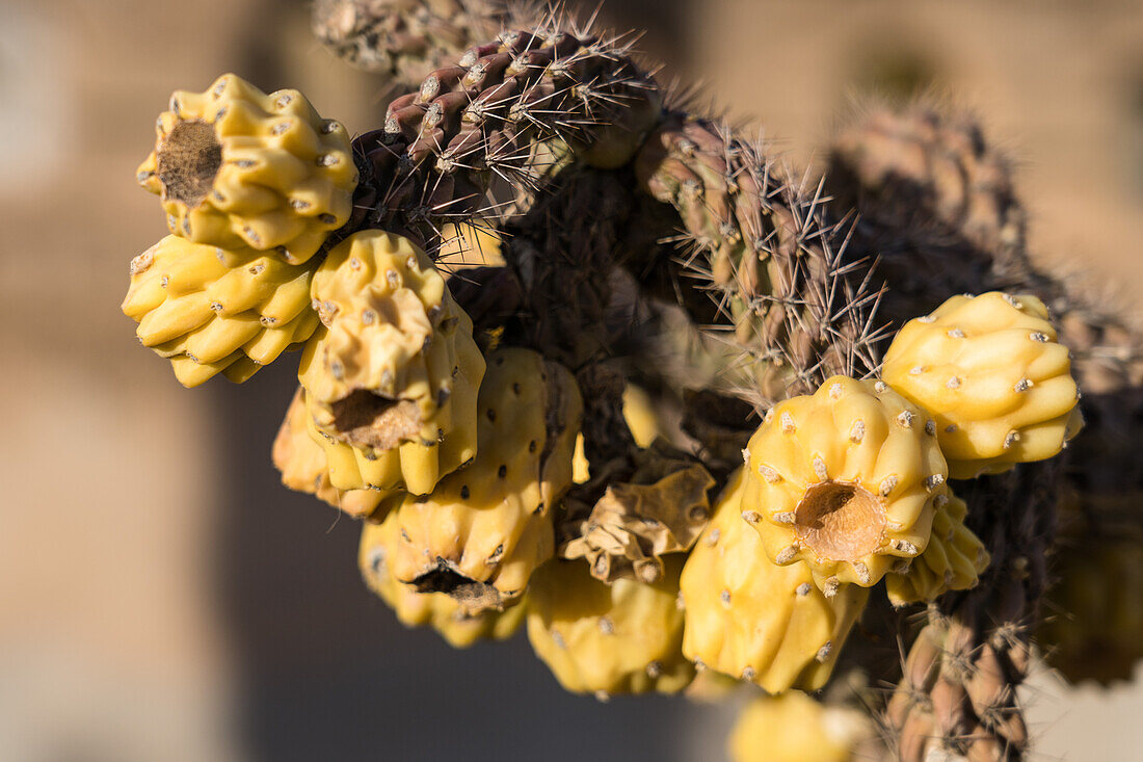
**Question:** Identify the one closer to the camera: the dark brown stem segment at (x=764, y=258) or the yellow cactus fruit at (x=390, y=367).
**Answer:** yellow cactus fruit

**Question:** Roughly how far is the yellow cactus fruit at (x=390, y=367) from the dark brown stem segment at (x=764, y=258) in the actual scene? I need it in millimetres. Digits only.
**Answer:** 76

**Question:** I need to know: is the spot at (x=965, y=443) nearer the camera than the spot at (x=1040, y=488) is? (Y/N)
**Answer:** Y

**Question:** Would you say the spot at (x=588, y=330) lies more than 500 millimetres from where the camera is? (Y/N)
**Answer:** N

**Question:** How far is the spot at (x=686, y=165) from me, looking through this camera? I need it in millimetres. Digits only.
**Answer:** 240

